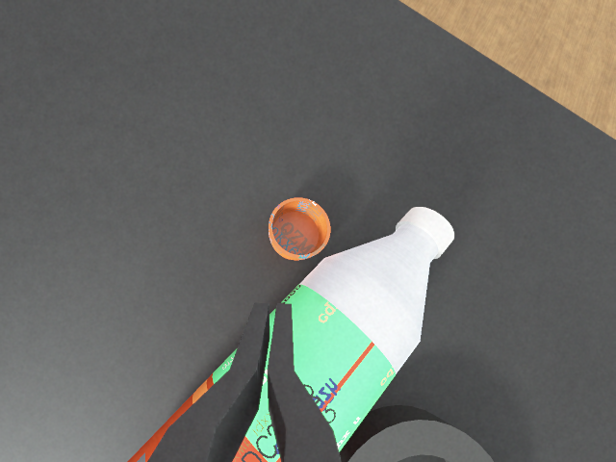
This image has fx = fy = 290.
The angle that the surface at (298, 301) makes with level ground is 61 degrees.
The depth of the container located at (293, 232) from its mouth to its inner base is 0.7 inches.
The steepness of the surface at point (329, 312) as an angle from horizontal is 31 degrees.
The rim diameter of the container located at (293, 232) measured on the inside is 1.3 inches.
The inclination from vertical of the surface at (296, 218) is 89 degrees.
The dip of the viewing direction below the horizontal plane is 72 degrees.
